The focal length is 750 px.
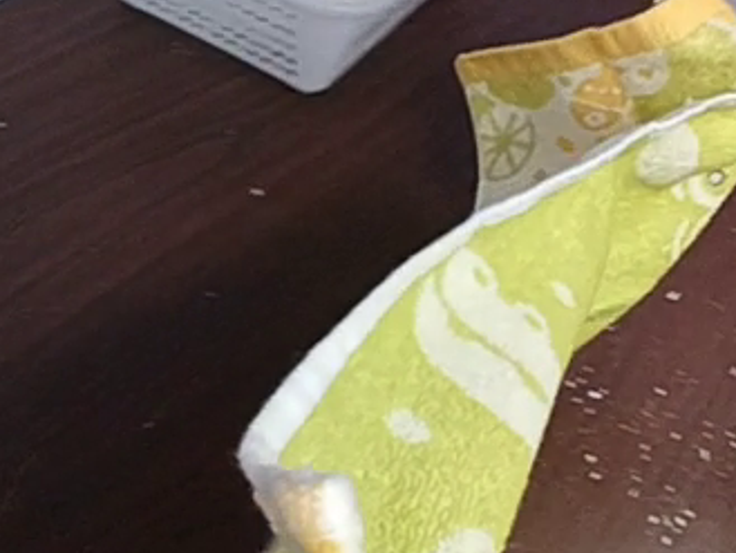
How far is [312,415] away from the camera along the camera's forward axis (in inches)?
4.53

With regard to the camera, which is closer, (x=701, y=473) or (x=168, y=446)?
(x=168, y=446)

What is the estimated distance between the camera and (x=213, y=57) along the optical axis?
1.700ft

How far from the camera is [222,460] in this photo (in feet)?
1.144

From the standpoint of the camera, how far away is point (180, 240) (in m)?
0.419

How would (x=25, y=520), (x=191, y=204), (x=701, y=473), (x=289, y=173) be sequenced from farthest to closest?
(x=289, y=173) > (x=191, y=204) > (x=701, y=473) > (x=25, y=520)

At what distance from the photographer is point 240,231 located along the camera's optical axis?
1.414 feet

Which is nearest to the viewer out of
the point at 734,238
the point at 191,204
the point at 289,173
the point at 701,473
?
the point at 701,473

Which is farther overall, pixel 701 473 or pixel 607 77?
pixel 701 473

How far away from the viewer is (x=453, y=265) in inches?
5.39

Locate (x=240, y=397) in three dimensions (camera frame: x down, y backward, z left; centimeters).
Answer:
(6.0, -37.0, 6.4)

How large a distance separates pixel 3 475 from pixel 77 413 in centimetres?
4.9

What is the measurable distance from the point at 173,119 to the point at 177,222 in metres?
0.088

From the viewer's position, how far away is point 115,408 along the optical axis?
35.3cm

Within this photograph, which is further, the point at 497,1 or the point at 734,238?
the point at 497,1

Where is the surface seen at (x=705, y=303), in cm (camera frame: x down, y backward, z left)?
(1.9, -46.5, -22.3)

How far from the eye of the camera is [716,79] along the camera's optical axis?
30.9cm

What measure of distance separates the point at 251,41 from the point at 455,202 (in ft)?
0.567

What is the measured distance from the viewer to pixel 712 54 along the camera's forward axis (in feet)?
1.010

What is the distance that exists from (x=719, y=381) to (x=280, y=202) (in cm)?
29.2

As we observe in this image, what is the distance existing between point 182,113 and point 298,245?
130 mm

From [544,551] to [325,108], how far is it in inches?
12.52

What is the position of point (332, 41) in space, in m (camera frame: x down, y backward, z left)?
(-0.144, -0.448, 0.022)
